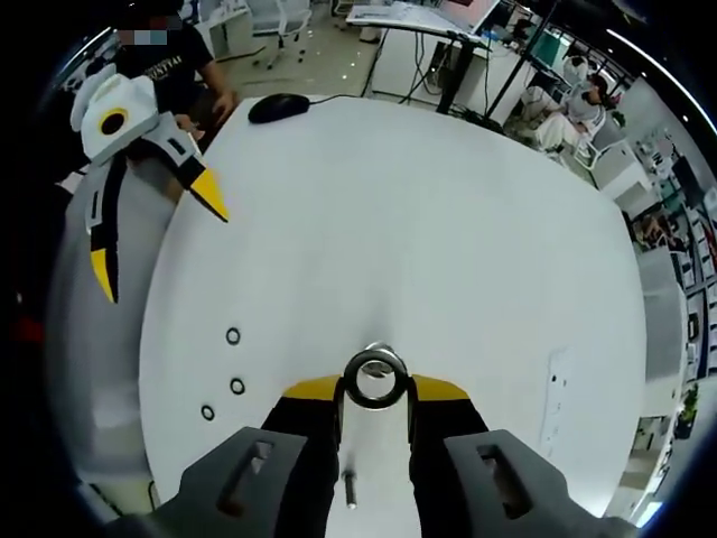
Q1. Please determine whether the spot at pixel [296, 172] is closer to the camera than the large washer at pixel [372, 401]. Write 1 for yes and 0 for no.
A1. 0

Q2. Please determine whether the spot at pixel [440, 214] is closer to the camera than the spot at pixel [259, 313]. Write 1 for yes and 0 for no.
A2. 0

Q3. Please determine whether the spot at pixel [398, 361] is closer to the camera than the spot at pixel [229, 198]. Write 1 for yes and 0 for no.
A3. 1

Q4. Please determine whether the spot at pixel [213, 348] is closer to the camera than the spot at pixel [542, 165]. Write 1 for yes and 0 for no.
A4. 1

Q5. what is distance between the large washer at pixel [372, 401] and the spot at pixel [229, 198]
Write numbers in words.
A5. Thirty centimetres.

